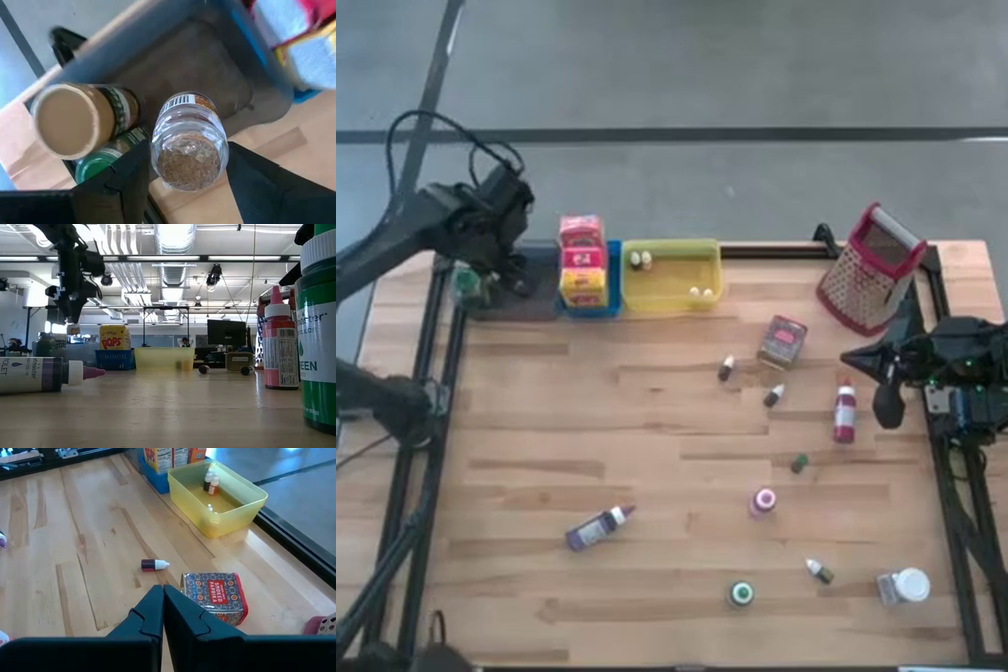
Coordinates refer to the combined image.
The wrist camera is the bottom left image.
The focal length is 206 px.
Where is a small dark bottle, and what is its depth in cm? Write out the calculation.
Position in the image: (155, 564)
Edge pixels: (141, 565), (168, 565)
Span in pixels = 168 − 141 = 27 px
Real span ≈ 4.8 cm
Distance from the camera = focal length × real span / span in pixels = 206 × 4.8 / 27 = 36.6 cm
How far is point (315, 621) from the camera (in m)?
0.282
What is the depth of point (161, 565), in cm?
35.2
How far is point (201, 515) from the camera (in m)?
0.385
